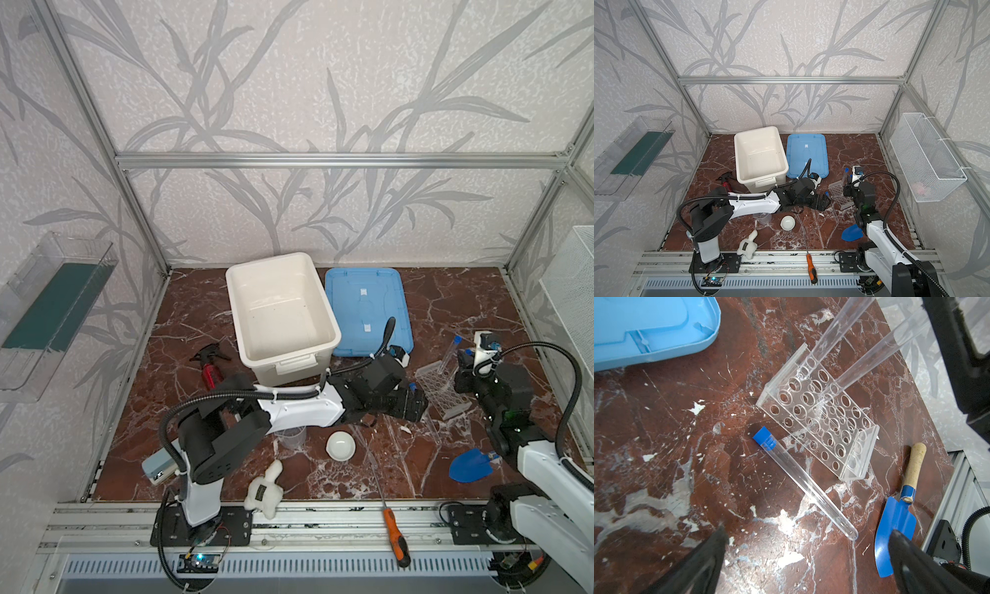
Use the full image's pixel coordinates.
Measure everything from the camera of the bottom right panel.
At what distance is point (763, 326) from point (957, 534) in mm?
479

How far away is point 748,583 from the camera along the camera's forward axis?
0.146m

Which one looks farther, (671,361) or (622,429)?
(671,361)

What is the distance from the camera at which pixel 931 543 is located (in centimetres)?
25.9

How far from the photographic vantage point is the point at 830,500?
0.642 feet

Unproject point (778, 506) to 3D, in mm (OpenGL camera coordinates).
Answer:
(-12, -58, -170)

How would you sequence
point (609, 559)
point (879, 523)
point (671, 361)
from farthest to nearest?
point (879, 523), point (671, 361), point (609, 559)

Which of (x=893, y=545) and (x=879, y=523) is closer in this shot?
(x=893, y=545)

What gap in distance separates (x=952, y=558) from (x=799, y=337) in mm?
414

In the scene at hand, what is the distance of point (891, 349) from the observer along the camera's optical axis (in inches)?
5.00

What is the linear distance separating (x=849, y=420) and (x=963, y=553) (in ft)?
1.046

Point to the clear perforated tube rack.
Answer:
(826, 420)

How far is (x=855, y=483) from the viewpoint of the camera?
218 mm

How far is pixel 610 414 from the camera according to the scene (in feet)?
0.433

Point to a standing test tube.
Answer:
[872,358]

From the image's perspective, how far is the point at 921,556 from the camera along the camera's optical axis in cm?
6.7

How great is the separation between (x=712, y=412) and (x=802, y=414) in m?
0.094

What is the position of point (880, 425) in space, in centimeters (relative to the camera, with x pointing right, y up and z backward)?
(14.9, 3.1, -26.5)

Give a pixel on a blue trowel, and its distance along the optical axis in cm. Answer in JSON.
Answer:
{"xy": [896, 518], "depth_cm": 22.8}

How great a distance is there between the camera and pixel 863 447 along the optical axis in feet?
0.627
